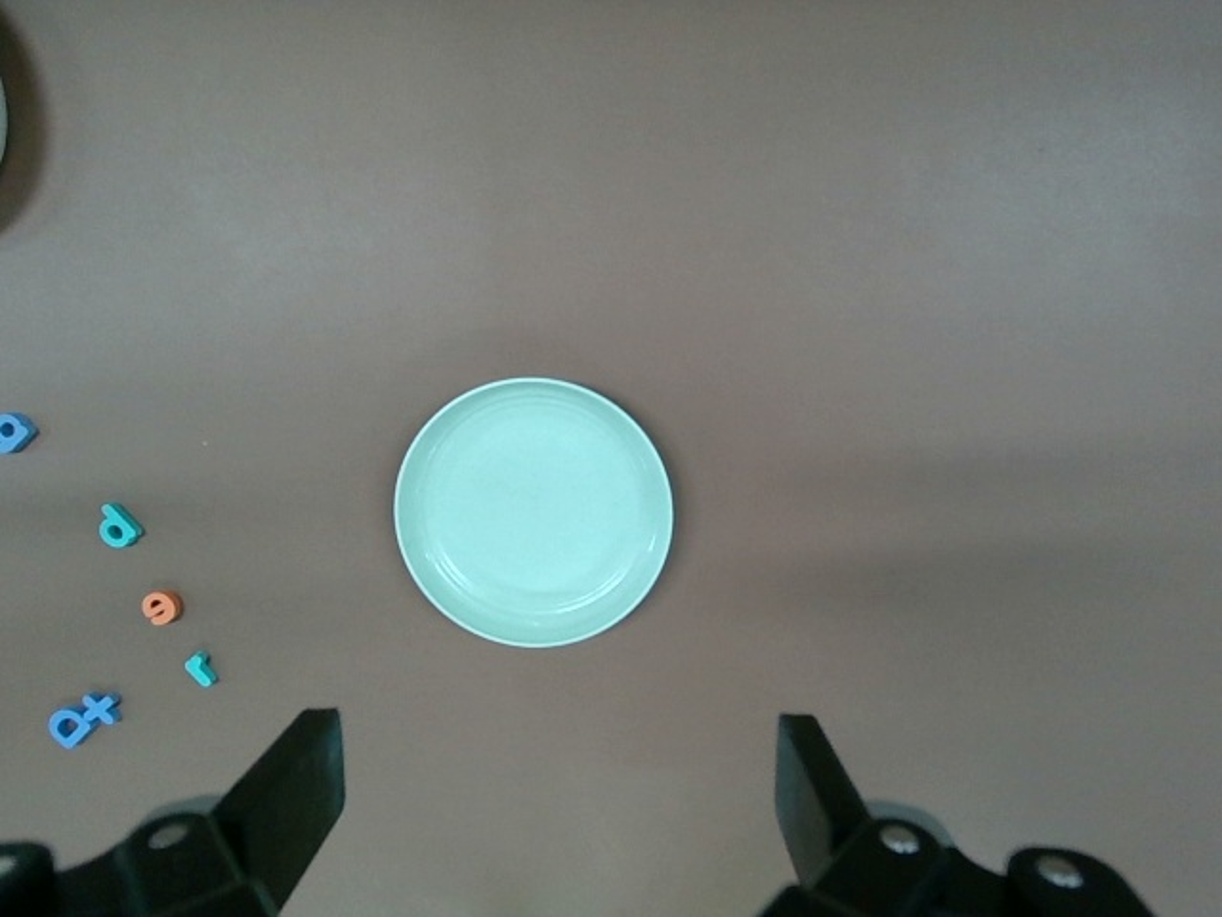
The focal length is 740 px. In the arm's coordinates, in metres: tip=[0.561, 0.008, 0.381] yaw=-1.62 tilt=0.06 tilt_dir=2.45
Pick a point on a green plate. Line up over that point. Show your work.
Green plate: at (535, 514)
Spot straight below the gripper: (614, 458)
Offset right in the picture ≈ -0.059 m
Offset up in the picture ≈ -0.042 m
Picture right, in the arm's axes = (cos(yaw), sin(yaw)) = (cos(-1.62), sin(-1.62)) = (-0.049, -0.999)
Picture up, in the arm's axes = (-sin(yaw), cos(yaw)) = (0.999, -0.049)
Move = offset right × picture right + offset up × picture up = -0.059 × (-0.049, -0.999) + (-0.042) × (0.999, -0.049) = (-0.039, 0.061) m
Goal = tip + move = (0.561, 0.008) + (-0.039, 0.061) = (0.522, 0.069) m
Distance to move = √((-0.039)² + 0.061²) = 0.072 m
Lined up before the move (within 0.02 m)? 0.072 ≥ 0.02, so no
